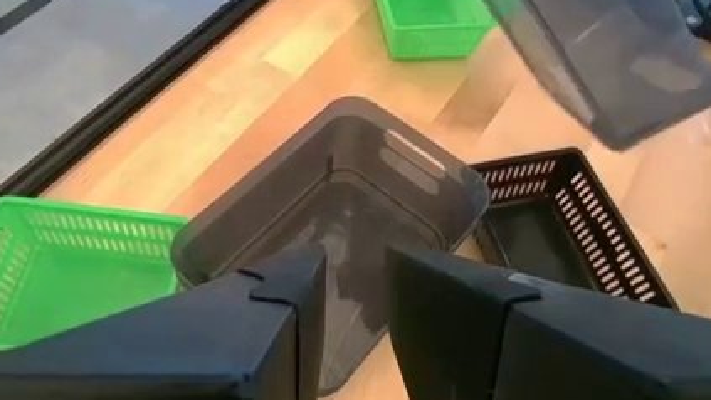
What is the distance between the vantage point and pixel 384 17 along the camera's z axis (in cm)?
60.5

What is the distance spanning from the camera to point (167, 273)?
1.435ft

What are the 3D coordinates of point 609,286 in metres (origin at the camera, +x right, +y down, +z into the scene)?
(0.211, 0.072, 0.481)

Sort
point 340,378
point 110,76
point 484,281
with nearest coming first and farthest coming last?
point 484,281, point 340,378, point 110,76

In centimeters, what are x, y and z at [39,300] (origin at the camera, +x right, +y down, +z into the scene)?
(-25.2, 8.0, 41.0)

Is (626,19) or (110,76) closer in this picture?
(626,19)

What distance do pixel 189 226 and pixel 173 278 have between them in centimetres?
6.1

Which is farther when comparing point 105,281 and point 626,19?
point 105,281

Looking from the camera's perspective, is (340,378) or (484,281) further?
(340,378)

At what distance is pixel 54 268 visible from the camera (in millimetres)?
426

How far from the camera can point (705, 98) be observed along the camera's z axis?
345mm

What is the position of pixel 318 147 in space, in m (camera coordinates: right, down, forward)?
(-0.033, -0.045, 0.459)

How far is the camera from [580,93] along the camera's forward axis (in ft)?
1.081

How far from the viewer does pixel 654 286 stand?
1.447 ft

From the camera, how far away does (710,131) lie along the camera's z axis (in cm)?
61.5

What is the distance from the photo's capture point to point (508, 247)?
50.1cm

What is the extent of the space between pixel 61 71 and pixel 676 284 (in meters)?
1.777

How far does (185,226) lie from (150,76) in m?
0.218

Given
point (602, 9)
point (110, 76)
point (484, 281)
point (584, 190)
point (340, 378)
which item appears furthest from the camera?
point (110, 76)

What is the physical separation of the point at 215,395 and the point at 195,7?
6.870 ft

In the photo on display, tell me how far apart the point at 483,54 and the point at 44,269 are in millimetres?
505

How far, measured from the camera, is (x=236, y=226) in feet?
1.389

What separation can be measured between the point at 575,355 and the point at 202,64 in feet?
1.870
